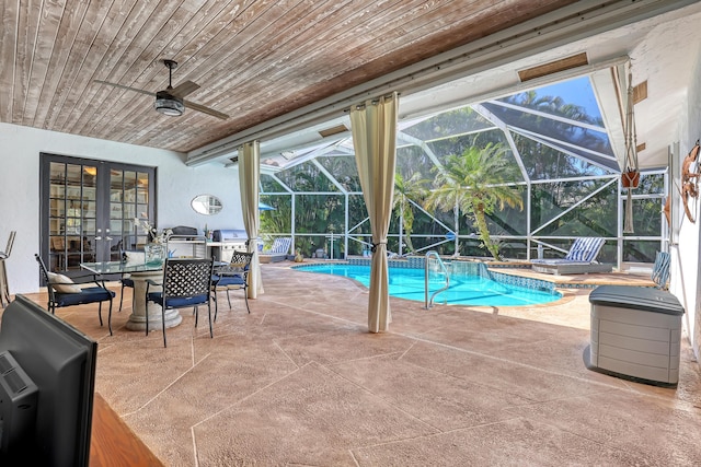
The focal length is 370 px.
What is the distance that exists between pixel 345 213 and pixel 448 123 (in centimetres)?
467

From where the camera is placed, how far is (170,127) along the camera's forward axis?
6.12m

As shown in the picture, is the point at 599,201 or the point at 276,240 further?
the point at 276,240

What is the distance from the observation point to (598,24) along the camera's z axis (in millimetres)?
2666

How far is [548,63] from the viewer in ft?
11.2

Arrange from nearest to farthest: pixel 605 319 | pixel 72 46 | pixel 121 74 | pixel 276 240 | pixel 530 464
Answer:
pixel 530 464, pixel 605 319, pixel 72 46, pixel 121 74, pixel 276 240

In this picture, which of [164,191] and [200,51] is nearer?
[200,51]

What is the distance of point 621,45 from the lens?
3045 millimetres

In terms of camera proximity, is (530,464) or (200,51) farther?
(200,51)

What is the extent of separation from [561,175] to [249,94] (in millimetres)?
8303

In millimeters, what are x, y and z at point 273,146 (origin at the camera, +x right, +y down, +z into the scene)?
(-1544, -1752, 7348)

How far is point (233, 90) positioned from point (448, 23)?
267cm

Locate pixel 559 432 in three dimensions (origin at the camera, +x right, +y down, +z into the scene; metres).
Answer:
(1.18, 1.13, 2.08)

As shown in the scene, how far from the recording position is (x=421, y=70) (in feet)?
12.0

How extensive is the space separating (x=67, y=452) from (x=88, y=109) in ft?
20.1

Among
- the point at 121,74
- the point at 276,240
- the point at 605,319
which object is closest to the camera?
the point at 605,319

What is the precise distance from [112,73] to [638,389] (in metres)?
5.61

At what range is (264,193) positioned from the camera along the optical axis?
13453mm

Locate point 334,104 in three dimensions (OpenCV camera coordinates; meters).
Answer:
(-0.20, -1.60, 4.56)

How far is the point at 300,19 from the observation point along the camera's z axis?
115 inches

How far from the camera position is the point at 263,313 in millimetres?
4930

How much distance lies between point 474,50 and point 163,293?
12.1 feet

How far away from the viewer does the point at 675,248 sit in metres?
4.93
